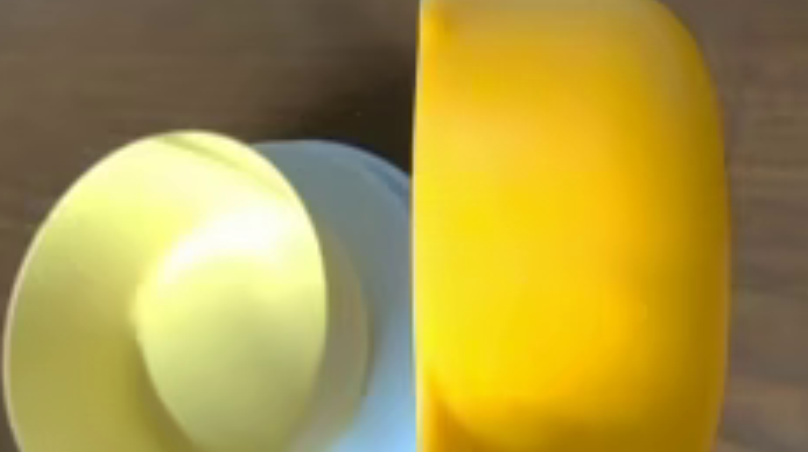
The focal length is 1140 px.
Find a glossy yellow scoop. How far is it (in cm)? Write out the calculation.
Pixel: (568, 208)
Opposite edges: (414, 282), (725, 282)
Apparent size = 725 - 414 = 311 px
True size ≈ 3.0 cm
Depth = focal length * true size / apparent size = 1140 * 3.0 / 311 = 11.0 cm
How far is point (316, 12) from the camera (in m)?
0.438
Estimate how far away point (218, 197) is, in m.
0.361
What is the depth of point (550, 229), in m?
0.102
